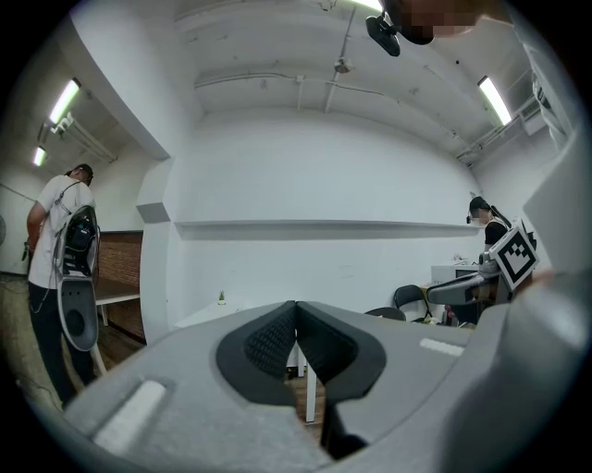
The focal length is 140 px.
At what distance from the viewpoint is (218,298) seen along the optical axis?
1.165 meters

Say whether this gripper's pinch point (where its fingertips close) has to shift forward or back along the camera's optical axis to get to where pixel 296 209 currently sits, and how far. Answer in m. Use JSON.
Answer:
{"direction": "forward", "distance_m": 1.122}

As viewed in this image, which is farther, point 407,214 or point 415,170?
point 415,170

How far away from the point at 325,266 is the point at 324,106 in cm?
213.2

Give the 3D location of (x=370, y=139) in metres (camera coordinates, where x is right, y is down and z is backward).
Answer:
(1.007, -1.299, -1.543)

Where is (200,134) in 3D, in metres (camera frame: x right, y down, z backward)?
(-1.238, -1.297, -1.358)

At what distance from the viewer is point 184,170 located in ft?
4.038

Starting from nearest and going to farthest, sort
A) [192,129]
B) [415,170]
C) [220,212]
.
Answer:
[220,212] → [192,129] → [415,170]

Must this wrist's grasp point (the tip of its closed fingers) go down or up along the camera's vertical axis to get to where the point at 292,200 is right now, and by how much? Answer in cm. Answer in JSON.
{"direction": "up", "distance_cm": 35.9}

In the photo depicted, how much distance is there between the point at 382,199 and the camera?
134.1cm

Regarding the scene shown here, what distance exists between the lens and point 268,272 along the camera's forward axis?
4.119 feet

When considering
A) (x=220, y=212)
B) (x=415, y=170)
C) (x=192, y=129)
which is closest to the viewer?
(x=220, y=212)

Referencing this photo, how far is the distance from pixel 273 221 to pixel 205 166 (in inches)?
38.51

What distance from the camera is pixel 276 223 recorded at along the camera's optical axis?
4.280ft

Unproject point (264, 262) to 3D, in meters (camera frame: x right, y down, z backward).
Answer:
(-0.300, 0.267, -1.271)

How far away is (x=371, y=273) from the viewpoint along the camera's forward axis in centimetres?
133.4

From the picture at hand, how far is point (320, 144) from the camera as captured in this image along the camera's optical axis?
1.427 m

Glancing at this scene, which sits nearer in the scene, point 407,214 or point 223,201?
point 223,201

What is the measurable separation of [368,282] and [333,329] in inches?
59.57

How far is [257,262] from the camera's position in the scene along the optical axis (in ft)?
4.155

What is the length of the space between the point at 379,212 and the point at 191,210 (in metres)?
1.881

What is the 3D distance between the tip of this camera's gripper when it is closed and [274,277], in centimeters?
121.1

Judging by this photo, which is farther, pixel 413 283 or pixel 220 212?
pixel 413 283

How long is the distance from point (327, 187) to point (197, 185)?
4.334 ft

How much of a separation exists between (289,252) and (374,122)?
2.336 m

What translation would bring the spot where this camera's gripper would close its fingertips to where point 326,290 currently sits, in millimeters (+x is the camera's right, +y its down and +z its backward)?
(287, 486, -1156)

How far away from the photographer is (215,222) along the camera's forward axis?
119.6 cm
